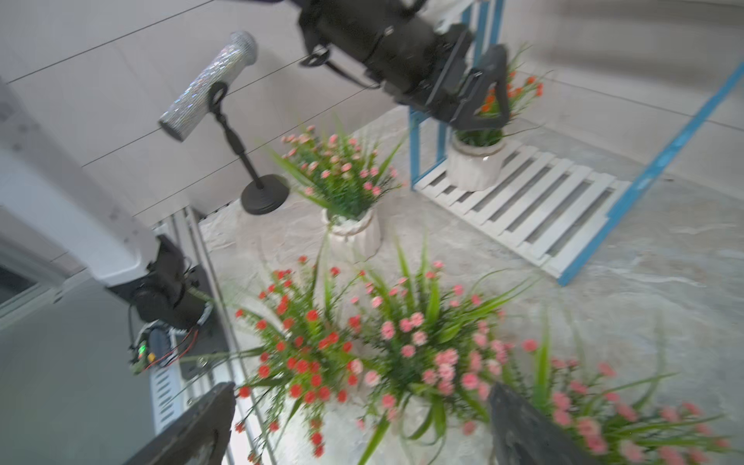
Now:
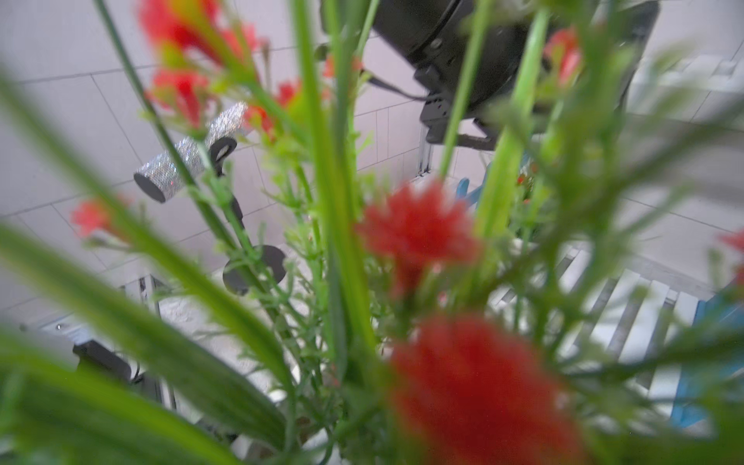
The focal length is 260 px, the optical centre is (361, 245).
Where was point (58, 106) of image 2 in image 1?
[96, 76]
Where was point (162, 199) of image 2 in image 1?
[181, 139]
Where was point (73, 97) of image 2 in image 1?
[104, 66]
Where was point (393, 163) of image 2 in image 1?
hidden
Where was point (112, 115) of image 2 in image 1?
[134, 78]
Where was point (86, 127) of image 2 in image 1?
[118, 91]
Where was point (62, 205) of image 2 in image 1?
[117, 155]
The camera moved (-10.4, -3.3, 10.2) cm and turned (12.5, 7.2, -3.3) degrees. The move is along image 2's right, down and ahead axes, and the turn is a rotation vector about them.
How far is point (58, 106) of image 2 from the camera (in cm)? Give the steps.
Match in image 1: (96, 76)
Lens distortion: small, but non-square pixels can throw off triangulation
Estimated depth ≈ 35.1 cm
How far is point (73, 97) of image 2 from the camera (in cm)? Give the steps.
Match in image 1: (104, 66)
Lens distortion: small, but non-square pixels can throw off triangulation
Estimated depth ≈ 35.5 cm
